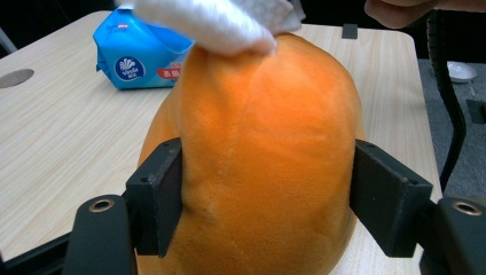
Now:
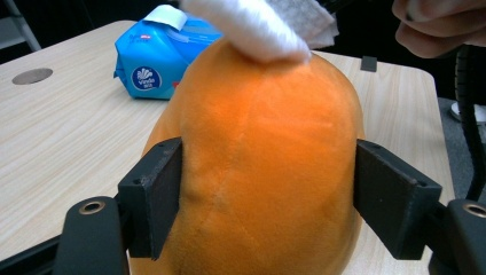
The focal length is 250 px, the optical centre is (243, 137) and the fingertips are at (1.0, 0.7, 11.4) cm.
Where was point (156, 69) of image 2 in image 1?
[138, 58]
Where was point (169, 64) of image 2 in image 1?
[150, 52]
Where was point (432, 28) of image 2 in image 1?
out of view
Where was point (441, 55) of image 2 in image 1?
[411, 24]
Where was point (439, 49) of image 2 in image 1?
[408, 18]
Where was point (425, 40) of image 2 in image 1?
[394, 11]
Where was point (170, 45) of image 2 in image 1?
[148, 32]
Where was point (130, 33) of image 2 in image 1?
[106, 24]
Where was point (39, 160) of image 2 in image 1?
[35, 160]
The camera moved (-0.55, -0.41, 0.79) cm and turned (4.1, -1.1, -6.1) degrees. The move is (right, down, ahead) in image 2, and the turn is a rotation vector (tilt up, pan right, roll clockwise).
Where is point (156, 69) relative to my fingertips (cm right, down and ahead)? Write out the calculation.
Match in image 1: (138, 58)
Lens distortion: small
Without the rotation = (138, 58) rotated by (-4.1, 1.1, 6.1) degrees = (153, 68)
Shift in x = 153 - 156 = -3 px, too small to triangulate
Estimated depth: about 26.9 cm
Right of the camera = (x - centre x) * depth / focal length = (156 - 243) * 26.9 / 250 = -9.4 cm
Down from the camera = (y - centre y) * depth / focal length = (69 - 137) * 26.9 / 250 = -7.3 cm
Offset = (right, down, depth) - fingertips = (-9.4, -7.3, 26.9) - (1.0, 0.7, 11.4) = (-10.4, -8.0, 15.5) cm
If I closed now, would that point be between the fingertips? no
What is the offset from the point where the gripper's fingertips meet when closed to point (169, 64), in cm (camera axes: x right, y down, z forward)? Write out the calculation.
Match in image 1: (150, 52)
Lens distortion: small
Without the rotation = (150, 52) rotated by (-4.1, 1.1, 6.1) degrees = (166, 63)
Shift in x = 166 - 169 = -3 px, too small to triangulate
Estimated depth: about 26.4 cm
Right of the camera = (x - centre x) * depth / focal length = (169 - 243) * 26.4 / 250 = -7.8 cm
Down from the camera = (y - centre y) * depth / focal length = (64 - 137) * 26.4 / 250 = -7.7 cm
Offset = (right, down, depth) - fingertips = (-7.8, -7.7, 26.4) - (1.0, 0.7, 11.4) = (-8.8, -8.4, 15.0) cm
If I closed now, would that point be between the fingertips? no
